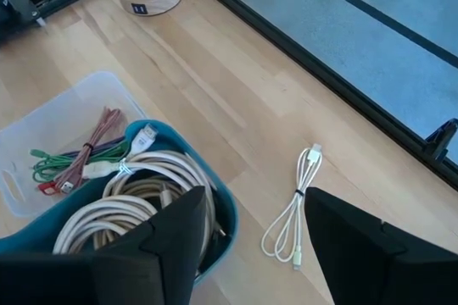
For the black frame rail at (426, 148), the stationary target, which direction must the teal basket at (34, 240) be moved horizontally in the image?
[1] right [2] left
1
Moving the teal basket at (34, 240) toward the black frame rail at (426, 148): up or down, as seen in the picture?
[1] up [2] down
1
